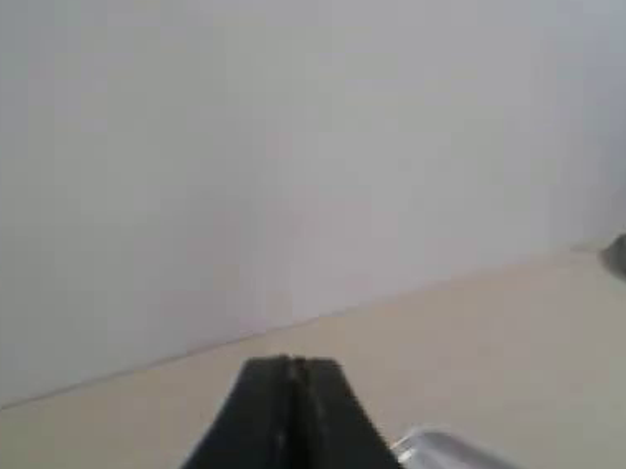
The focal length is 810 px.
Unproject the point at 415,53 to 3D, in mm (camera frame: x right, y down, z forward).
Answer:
(100, -176, 789)

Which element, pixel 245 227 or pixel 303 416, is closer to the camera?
pixel 303 416

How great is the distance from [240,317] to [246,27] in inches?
11.07

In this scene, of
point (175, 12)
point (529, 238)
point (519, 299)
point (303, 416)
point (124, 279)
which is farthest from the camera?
point (529, 238)

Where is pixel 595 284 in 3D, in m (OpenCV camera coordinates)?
(0.310, 0.055, 0.912)

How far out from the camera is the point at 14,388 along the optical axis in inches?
27.57

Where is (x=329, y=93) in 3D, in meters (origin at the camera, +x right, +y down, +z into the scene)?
(0.015, -0.133, 0.758)

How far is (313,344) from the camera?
2.579 ft

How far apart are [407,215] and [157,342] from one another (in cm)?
29.0

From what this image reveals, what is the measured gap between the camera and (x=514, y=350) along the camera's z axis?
30.33 inches

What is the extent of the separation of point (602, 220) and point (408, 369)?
39.9 cm

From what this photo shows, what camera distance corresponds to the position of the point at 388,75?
78.4 cm

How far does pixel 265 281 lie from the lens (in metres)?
0.799

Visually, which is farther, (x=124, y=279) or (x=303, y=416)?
(x=124, y=279)

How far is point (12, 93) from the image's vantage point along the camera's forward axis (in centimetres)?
61.5

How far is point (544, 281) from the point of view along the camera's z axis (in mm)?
917

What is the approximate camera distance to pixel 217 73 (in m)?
0.696

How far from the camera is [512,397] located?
69.7 cm

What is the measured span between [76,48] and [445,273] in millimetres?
477

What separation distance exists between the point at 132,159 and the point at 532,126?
0.449 meters

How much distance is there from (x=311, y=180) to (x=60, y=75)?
0.261 m

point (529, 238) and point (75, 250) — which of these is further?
point (529, 238)

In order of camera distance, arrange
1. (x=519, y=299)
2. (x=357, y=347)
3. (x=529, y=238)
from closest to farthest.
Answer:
(x=357, y=347) → (x=519, y=299) → (x=529, y=238)
